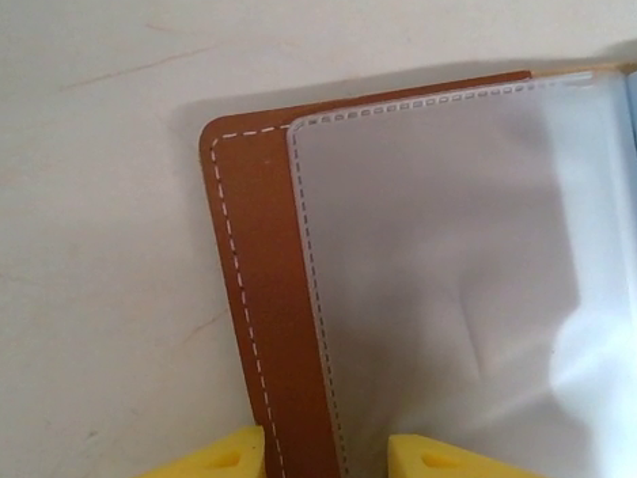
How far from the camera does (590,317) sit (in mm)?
97

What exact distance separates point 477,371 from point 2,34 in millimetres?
103

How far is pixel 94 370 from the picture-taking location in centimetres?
9.3

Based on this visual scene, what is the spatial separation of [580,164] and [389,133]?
3.6 cm

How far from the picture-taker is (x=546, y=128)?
9.6 centimetres

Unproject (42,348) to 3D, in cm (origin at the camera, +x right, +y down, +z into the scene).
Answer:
(-4.8, 1.9, 9.2)

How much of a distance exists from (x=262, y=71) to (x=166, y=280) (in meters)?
0.041

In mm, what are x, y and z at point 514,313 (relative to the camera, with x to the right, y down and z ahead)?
(35, 13, 96)

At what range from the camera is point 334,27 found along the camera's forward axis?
0.322 ft

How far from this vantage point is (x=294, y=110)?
0.096m

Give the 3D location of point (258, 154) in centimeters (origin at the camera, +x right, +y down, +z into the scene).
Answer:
(-1.0, -1.5, 9.4)

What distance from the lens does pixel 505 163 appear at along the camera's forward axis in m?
0.095

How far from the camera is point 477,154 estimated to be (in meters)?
0.095

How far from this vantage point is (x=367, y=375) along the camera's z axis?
9.3 cm

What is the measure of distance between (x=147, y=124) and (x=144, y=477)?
0.058 meters

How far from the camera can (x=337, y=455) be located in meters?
0.092

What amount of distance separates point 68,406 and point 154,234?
3.4 cm

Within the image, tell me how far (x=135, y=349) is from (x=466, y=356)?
0.059m
